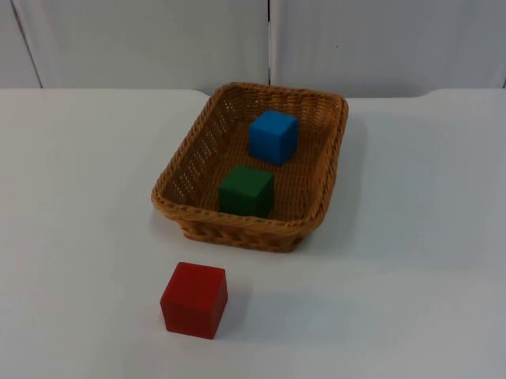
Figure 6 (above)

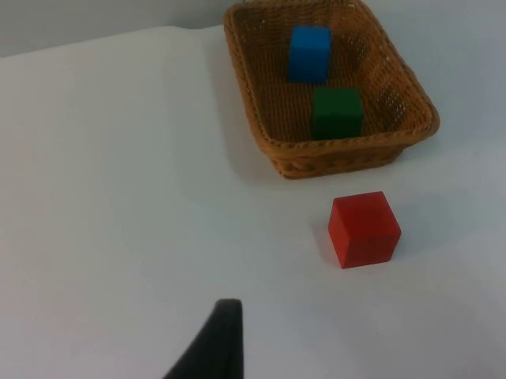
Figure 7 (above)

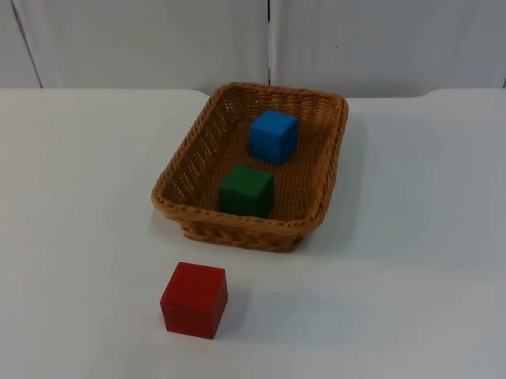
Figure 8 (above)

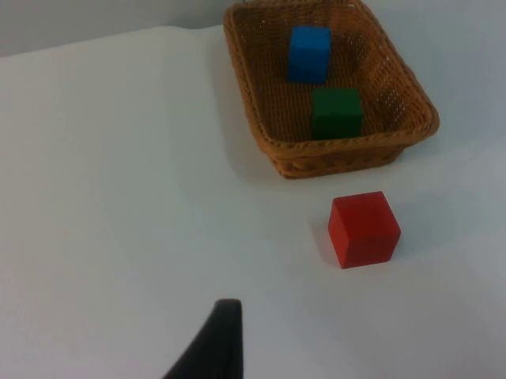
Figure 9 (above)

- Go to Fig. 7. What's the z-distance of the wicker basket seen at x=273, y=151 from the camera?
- 0.474 meters
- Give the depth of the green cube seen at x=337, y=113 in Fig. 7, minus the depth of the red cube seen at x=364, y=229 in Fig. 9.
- 0.079 meters
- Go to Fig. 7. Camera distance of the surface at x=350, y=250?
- 0.438 meters
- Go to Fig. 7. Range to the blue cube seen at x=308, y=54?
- 0.595 meters
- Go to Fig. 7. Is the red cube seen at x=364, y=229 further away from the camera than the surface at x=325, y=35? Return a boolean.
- false
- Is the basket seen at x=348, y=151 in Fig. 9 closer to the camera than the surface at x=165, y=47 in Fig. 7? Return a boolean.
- true
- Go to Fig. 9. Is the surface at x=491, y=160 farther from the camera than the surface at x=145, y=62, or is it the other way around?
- the surface at x=145, y=62
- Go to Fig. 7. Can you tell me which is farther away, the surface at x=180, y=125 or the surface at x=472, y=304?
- the surface at x=180, y=125
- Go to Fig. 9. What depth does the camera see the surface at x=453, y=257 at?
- 0.472 meters
